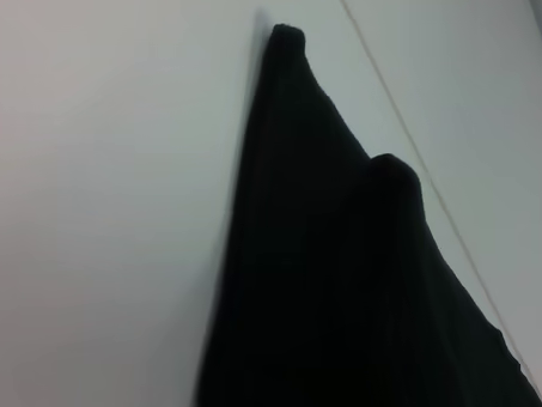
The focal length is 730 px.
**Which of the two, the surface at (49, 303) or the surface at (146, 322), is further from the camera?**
The surface at (146, 322)

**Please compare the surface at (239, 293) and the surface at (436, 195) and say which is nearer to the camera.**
The surface at (239, 293)

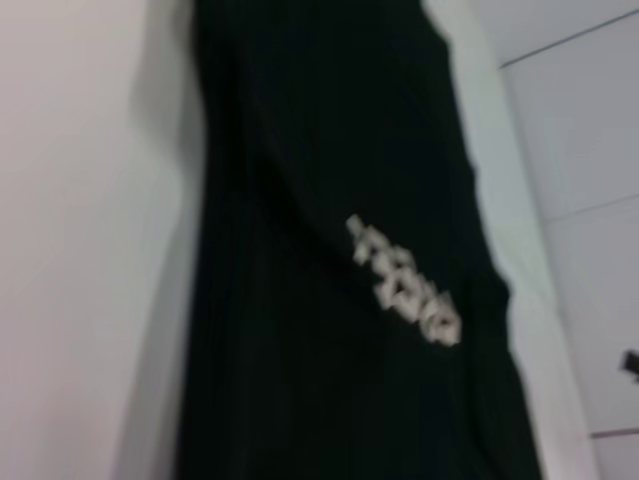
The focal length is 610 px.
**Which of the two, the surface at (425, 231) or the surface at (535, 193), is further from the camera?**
The surface at (535, 193)

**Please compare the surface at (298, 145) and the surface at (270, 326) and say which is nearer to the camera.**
The surface at (270, 326)

